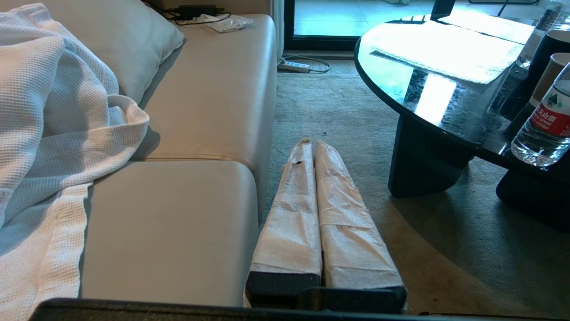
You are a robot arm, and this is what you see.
The picture puts the point at (84, 26) at a depth of 53 cm.
The picture puts the point at (287, 136) at a depth of 128 cm.
Between the point at (152, 207) and the point at (465, 126), the one that lies farther from the camera is the point at (465, 126).
Of the point at (335, 94) and the point at (96, 105), the one nearer the lens is the point at (96, 105).
A string stretched from the point at (27, 20) to the point at (287, 136) would measure 93 cm.
The scene depth at the point at (27, 20) is 46 cm.
